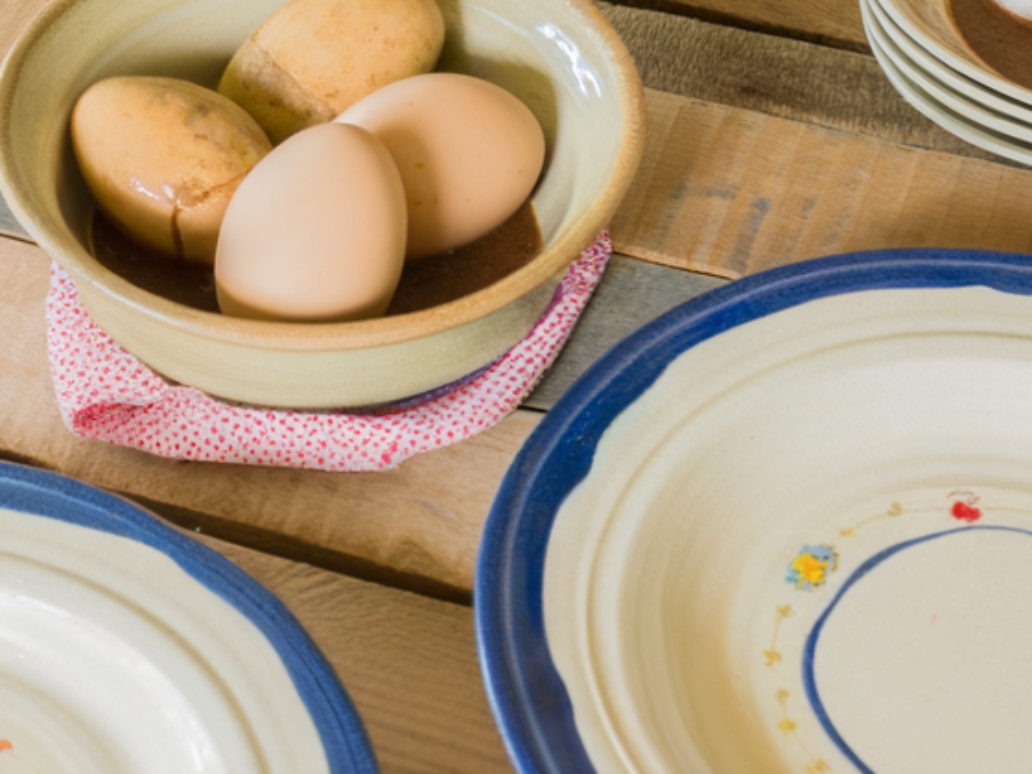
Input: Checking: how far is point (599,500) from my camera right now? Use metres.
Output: 0.599 metres
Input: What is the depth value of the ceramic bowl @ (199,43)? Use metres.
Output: 0.688 metres
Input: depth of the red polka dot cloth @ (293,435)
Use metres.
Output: 0.635 metres
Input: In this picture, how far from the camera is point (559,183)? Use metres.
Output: 0.651 metres
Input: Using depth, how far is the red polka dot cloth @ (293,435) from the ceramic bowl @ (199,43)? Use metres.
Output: 0.117 metres
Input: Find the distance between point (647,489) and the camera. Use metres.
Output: 0.604 metres
